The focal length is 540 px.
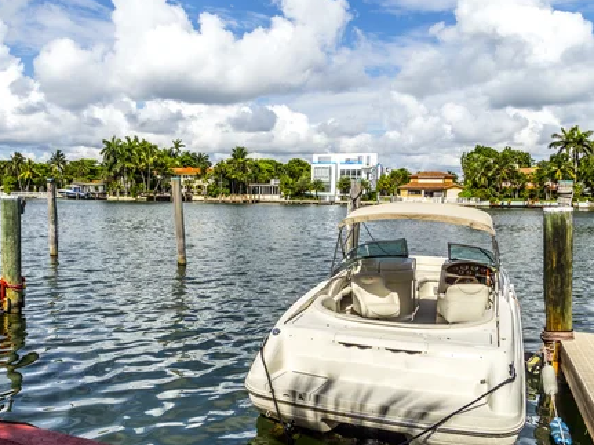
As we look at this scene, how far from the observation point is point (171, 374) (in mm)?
8694

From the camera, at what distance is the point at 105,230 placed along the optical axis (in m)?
37.1

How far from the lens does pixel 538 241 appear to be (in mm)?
35891

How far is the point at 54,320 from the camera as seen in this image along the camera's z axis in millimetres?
11764

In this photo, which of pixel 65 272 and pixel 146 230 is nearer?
pixel 65 272

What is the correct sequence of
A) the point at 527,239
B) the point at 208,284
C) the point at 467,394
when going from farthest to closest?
the point at 527,239 > the point at 208,284 > the point at 467,394

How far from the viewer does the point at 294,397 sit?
19.0ft

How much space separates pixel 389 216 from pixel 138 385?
4.76m

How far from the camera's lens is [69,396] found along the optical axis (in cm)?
758

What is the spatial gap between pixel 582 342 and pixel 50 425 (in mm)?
8111

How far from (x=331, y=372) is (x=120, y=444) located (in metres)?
2.69

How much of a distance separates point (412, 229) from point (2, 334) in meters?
41.5

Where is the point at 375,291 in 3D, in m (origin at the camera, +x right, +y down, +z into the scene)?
(1.09, 0.97, 7.71)

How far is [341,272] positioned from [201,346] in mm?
3300

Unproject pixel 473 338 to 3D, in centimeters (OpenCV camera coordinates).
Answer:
(198, 131, 628)

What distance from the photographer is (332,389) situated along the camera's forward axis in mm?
5743

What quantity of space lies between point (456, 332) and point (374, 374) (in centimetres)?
123

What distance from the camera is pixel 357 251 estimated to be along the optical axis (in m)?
9.28

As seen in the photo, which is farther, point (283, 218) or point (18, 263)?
point (283, 218)

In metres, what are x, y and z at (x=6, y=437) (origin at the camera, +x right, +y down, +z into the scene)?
(-2.37, 1.75, 4.21)

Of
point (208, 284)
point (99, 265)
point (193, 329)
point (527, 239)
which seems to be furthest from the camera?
point (527, 239)

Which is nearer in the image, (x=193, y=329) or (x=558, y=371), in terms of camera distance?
(x=558, y=371)

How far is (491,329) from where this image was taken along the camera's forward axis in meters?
6.50
